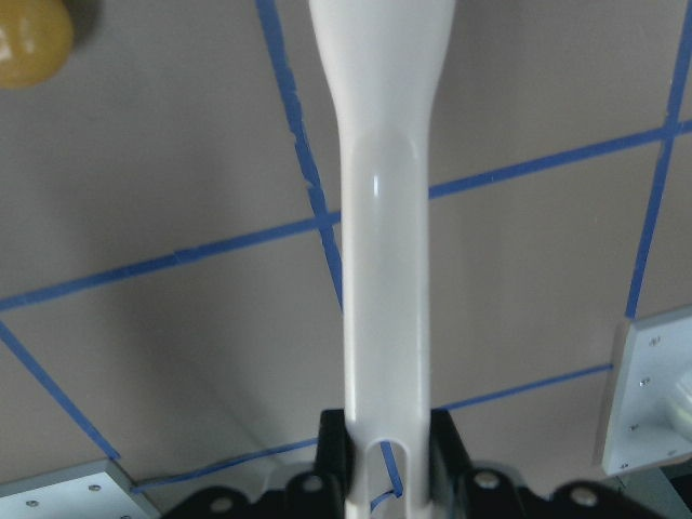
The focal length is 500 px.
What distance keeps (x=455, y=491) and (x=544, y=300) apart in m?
0.33

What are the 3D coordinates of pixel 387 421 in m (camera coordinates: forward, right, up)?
(0.125, 0.009, -0.041)

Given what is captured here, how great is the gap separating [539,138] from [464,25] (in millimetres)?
93

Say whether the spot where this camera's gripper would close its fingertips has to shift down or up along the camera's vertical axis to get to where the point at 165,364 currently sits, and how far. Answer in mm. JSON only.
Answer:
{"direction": "down", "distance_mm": 26}

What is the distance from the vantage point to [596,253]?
396 mm

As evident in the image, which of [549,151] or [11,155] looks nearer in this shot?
[11,155]

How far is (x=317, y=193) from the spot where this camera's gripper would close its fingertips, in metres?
0.20

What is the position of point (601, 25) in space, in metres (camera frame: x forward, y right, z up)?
(0.290, 0.145, 0.135)

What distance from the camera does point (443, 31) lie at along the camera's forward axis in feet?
0.38

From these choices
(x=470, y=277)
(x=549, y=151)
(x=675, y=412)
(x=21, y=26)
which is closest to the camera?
(x=21, y=26)

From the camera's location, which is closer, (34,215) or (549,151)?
(34,215)

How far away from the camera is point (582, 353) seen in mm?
466

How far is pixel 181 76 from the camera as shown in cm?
27.0

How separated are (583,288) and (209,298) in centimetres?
30.1

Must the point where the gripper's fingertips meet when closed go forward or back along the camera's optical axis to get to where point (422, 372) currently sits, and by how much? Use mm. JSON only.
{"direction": "back", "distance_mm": 37}

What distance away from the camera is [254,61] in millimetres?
271

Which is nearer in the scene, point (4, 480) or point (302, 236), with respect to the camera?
point (302, 236)

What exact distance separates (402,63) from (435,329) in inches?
12.78

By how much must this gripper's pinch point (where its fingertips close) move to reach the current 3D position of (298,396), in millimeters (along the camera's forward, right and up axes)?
(279, -58, -63)

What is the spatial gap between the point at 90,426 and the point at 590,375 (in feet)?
1.51

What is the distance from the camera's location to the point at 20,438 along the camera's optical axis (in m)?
0.42

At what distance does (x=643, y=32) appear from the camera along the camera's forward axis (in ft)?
0.97

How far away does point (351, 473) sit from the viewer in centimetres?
12.8

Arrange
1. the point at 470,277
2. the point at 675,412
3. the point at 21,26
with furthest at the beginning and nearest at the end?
the point at 675,412 → the point at 470,277 → the point at 21,26

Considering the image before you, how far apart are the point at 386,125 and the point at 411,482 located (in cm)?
9.2

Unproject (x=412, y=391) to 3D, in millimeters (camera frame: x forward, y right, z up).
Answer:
(123, 15, -33)

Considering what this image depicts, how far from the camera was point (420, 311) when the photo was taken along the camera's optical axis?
12.1 centimetres
